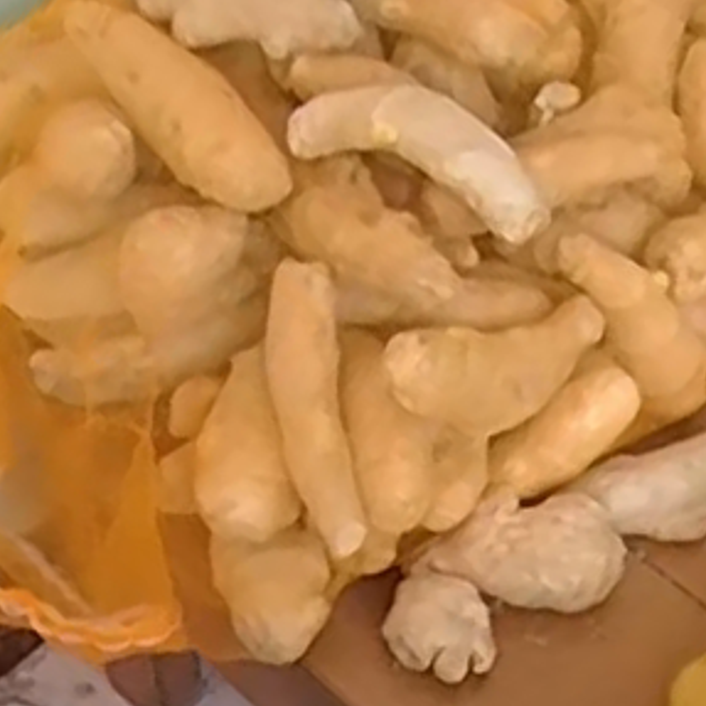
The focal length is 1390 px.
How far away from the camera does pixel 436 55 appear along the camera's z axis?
51.0 centimetres

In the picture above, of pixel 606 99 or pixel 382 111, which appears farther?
pixel 606 99

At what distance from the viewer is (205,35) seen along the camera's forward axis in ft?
1.622

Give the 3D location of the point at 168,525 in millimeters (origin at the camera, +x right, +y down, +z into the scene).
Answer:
(-63, 59, 471)

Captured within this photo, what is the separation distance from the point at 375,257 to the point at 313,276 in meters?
0.021

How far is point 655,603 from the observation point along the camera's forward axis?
48.8 cm

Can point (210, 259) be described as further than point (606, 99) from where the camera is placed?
No

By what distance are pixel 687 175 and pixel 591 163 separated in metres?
0.054

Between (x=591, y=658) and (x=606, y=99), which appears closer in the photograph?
(x=591, y=658)

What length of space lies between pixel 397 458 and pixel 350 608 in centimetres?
6.2

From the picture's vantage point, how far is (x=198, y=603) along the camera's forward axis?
476 mm

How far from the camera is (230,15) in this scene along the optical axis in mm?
488

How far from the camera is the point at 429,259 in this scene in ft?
1.452

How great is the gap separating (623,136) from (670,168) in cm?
3.3

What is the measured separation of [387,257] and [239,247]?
0.185ft

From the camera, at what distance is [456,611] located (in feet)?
1.508

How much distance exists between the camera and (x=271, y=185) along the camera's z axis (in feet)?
1.525

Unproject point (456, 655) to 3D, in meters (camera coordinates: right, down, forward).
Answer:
(0.035, 0.101, 0.456)

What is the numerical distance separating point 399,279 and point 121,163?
0.345 feet

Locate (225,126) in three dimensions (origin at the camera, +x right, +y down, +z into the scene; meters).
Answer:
(-0.042, -0.074, 0.466)

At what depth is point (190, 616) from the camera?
47.6 centimetres
